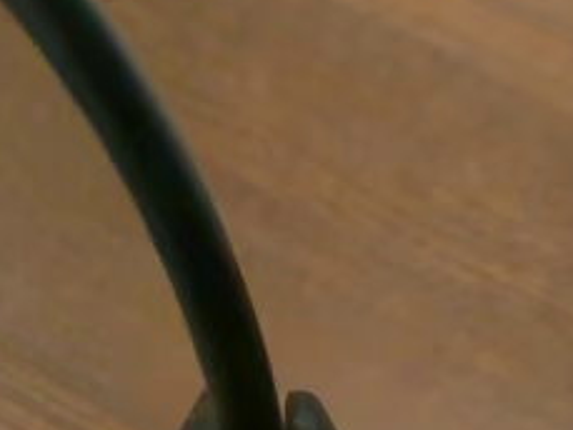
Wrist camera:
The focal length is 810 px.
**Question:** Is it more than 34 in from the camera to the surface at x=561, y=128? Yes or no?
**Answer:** No

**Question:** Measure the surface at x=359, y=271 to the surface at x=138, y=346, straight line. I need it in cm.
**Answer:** ~10.8 cm

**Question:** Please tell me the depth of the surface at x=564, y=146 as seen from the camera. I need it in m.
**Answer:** ~0.407 m

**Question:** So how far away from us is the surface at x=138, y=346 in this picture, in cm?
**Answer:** ~37.9 cm

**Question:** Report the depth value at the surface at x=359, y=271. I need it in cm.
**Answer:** ~39.0 cm

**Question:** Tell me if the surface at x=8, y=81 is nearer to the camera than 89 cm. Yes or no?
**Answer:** Yes

